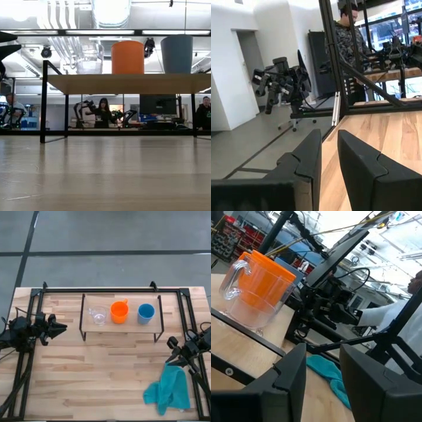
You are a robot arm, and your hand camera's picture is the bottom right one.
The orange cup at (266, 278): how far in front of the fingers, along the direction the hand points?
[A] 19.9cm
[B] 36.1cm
A

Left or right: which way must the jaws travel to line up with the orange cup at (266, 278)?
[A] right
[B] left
B

